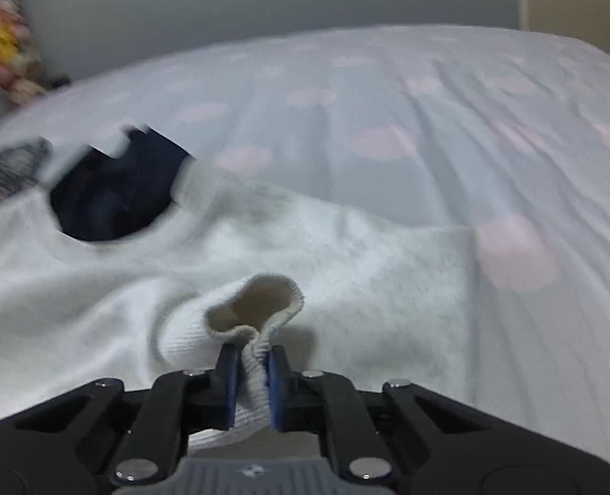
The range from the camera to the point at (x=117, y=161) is 32.3 centimetres.
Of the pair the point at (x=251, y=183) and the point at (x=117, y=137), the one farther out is the point at (x=117, y=137).
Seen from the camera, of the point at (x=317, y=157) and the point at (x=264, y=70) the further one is the point at (x=264, y=70).
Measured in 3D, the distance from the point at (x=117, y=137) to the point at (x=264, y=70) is 29.5 centimetres.
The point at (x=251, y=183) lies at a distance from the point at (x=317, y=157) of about 10.6 centimetres.
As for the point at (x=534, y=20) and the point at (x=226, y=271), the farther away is the point at (x=534, y=20).
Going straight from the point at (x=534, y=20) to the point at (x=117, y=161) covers 181.6 centimetres.
